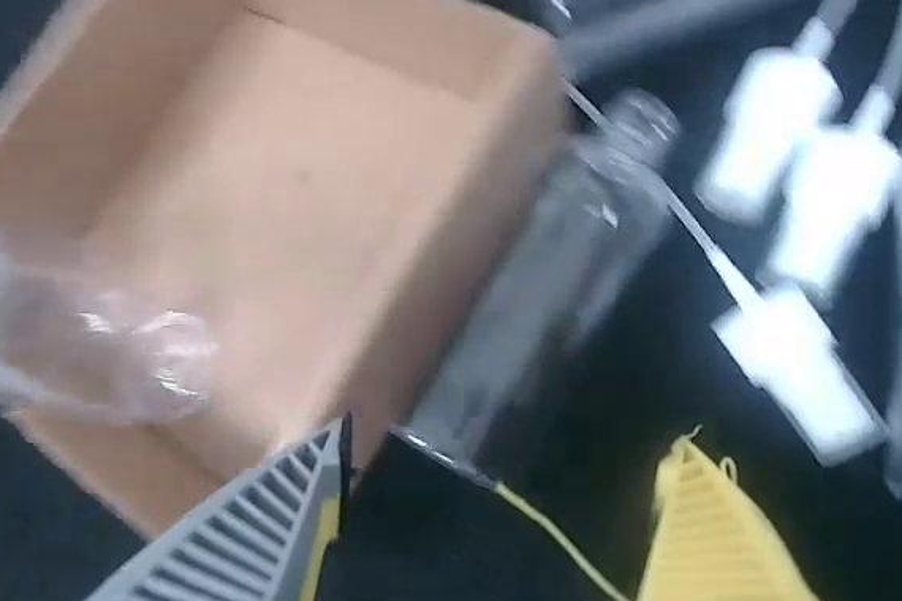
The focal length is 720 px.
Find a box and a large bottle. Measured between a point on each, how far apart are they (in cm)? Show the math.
Box: at (296, 138), depth ≈ 26.2 cm
Large bottle: at (598, 217), depth ≈ 21.7 cm
Offset in the image plane ≈ 10.4 cm
Depth offset = 26.2 - 21.7 = 4.5 cm
Straight-line distance = √(offset in the image plane² + depth offset²) = √(10.4² + 4.5²) = 11.3 cm
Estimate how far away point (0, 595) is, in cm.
26.0
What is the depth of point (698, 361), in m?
0.199
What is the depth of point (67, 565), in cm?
25.2
